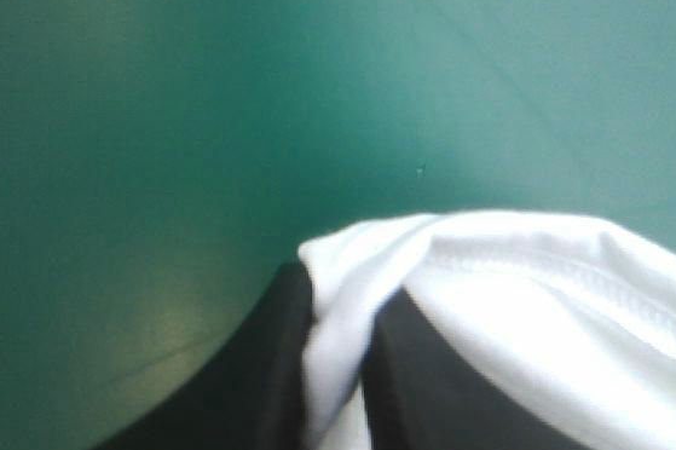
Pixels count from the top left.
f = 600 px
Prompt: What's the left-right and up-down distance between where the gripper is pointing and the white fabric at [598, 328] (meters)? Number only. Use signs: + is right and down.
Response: [+0.064, +0.022]

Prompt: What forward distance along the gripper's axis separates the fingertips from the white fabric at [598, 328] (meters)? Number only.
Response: 0.022

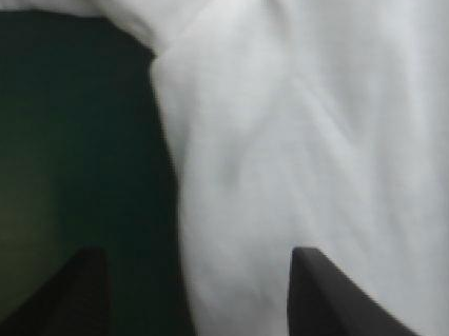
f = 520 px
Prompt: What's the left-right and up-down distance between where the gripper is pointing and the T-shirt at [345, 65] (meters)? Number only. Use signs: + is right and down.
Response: [+0.036, -0.045]

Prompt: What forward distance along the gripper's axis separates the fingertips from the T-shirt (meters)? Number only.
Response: 0.029

